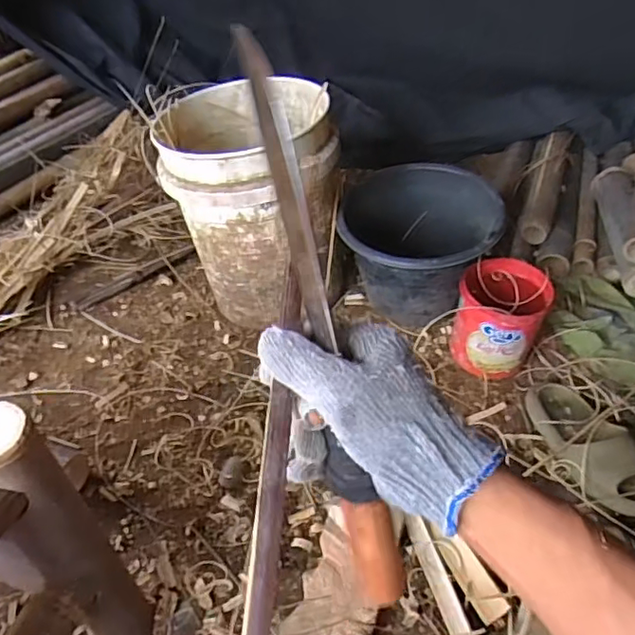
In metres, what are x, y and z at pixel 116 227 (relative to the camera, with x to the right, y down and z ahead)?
(-0.449, -0.200, 1.276)

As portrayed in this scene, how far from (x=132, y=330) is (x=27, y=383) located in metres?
0.208

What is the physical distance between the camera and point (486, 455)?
0.950 feet

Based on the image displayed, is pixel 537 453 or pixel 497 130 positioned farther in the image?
pixel 497 130

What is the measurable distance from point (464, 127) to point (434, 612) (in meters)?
1.107

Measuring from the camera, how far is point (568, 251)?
3.576 feet

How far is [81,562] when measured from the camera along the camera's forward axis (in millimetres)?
546

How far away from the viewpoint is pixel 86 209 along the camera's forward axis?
1.229 meters

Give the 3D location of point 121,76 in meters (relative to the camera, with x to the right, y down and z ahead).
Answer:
(-0.531, -0.655, 1.552)

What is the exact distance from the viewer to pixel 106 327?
3.705 feet

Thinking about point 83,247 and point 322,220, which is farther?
point 83,247

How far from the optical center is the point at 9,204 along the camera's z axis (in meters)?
1.327

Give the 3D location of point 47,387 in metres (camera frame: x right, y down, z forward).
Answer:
(-0.483, 0.125, 1.025)

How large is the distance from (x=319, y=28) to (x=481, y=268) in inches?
35.71

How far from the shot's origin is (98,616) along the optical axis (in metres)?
0.612

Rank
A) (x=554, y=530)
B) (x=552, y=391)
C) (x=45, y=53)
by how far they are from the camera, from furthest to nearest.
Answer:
(x=45, y=53) → (x=552, y=391) → (x=554, y=530)

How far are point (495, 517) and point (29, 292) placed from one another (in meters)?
1.097

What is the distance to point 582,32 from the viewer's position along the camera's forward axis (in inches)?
48.32

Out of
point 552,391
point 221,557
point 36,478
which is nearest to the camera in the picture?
point 36,478

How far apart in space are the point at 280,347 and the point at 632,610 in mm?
216

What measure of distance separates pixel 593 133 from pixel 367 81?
582mm

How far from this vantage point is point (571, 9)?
3.977 feet

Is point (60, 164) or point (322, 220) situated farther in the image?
point (60, 164)
